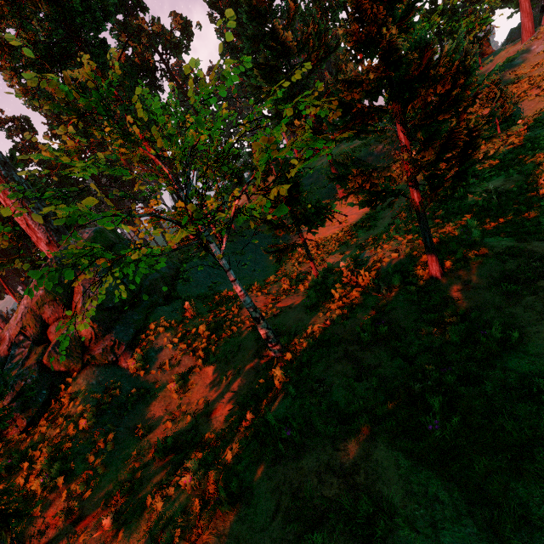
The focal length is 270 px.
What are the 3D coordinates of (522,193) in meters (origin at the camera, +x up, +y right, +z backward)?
(2.60, 8.28, -8.99)

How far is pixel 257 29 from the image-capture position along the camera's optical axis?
34.1 metres

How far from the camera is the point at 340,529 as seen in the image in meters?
3.21

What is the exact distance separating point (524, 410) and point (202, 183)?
258 inches

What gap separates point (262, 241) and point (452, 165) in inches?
660

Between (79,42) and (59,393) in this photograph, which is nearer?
(59,393)

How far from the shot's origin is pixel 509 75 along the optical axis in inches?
856

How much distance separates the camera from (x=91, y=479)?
20.4ft

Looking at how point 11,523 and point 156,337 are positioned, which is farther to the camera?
point 156,337

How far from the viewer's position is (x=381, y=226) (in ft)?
52.0

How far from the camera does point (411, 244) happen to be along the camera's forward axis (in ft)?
25.7

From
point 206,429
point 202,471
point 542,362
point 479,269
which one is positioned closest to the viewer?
point 542,362

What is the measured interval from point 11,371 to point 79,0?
21609 mm

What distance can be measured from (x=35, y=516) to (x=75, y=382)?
12.1 feet

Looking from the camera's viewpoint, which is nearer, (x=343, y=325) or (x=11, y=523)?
(x=11, y=523)

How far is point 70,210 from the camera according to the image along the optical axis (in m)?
3.50

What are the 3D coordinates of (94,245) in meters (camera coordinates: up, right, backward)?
(0.52, -3.43, -5.26)

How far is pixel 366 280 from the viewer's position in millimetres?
8328

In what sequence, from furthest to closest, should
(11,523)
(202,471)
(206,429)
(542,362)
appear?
(206,429) → (202,471) → (542,362) → (11,523)

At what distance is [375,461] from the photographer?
3.70 meters

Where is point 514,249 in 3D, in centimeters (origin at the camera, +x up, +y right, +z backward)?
(52, 561, -629)

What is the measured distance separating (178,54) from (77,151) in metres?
42.7

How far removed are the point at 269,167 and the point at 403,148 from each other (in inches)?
266
